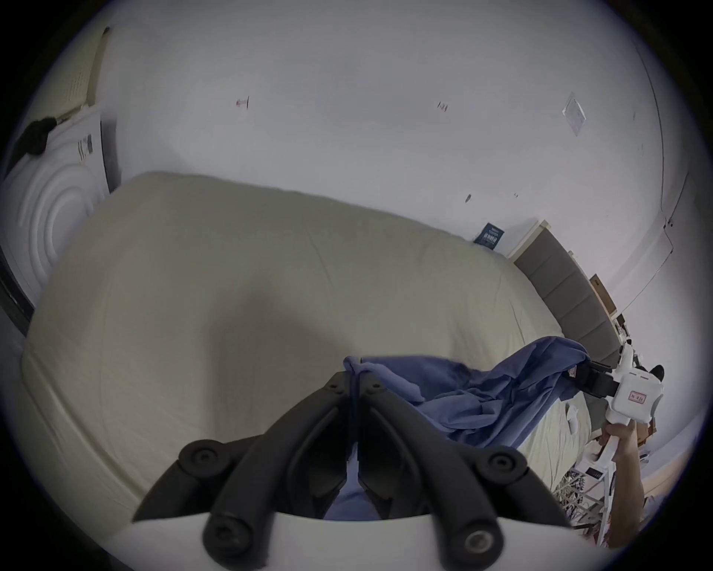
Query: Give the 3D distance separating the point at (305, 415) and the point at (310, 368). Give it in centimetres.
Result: 27.1 cm
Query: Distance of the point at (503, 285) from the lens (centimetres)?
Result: 78.8 cm
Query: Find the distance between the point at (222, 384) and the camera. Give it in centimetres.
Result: 24.9 cm
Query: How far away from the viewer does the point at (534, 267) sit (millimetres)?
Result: 944 mm
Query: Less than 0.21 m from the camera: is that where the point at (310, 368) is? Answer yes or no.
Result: no
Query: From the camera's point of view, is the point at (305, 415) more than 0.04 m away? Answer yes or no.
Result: yes
